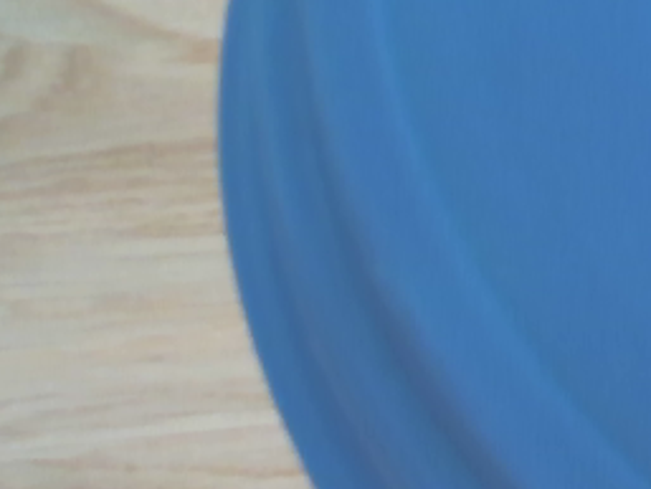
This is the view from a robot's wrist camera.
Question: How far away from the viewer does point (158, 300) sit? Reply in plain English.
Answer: In this image, the depth of point (158, 300) is roughly 13.2 in.

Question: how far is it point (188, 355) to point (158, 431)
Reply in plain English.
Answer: The segment joining point (188, 355) and point (158, 431) has a length of 0.7 in.

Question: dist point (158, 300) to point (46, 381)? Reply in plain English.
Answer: The distance from point (158, 300) to point (46, 381) is 1.1 in.

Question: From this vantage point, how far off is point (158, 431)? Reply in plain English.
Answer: From the lens, point (158, 431) is about 12.6 in away.

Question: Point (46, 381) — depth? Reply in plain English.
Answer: In this image, the depth of point (46, 381) is roughly 12.8 in.

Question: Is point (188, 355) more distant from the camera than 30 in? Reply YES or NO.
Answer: NO

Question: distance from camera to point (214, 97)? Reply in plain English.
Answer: The range from the camera to point (214, 97) is 14.3 in.

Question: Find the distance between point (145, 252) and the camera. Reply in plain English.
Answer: The distance from the camera to point (145, 252) is 13.4 in.

